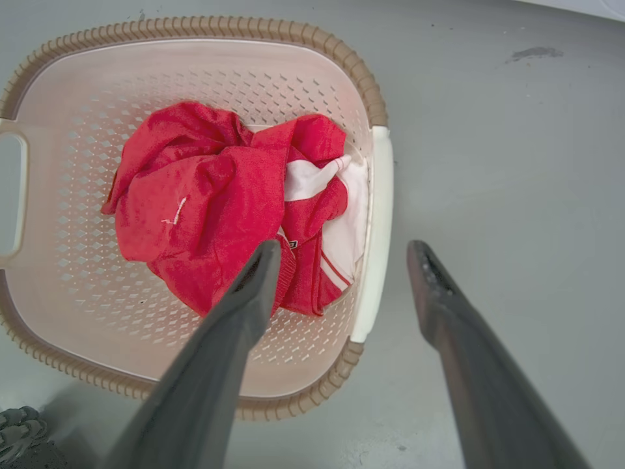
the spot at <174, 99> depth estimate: 31.9cm
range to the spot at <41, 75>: 27.0cm
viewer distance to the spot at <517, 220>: 29.6cm
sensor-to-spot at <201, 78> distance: 27.8cm
